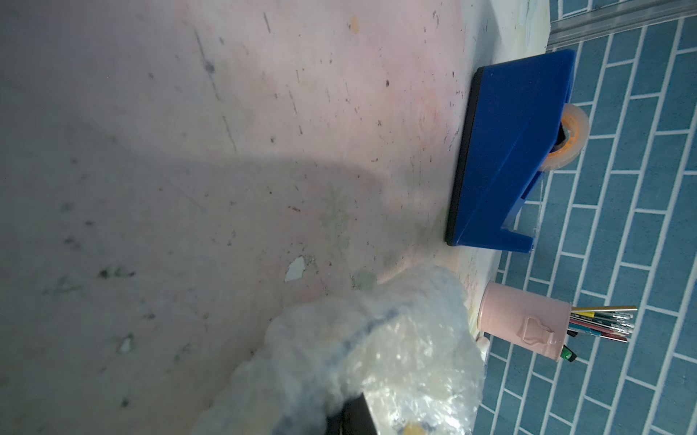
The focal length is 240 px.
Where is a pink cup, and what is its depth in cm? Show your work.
Pixel: (526, 318)
Edges: (516, 344), (530, 293)
Size in the image = √((530 − 516)² + (344 − 293)²) = 53 px
Actual size ≈ 8.4 cm
Distance = focal length × actual size / size in the image = 240 × 8.4 / 53 = 38.0 cm
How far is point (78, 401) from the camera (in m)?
0.063
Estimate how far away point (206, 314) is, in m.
0.083
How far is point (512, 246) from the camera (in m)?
0.211
